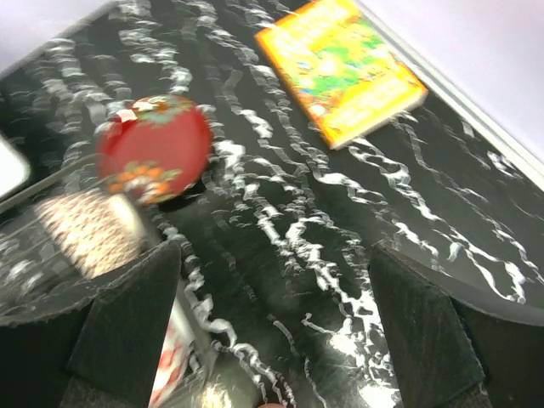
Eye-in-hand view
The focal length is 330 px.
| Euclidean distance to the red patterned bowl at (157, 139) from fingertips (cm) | 35.6 |
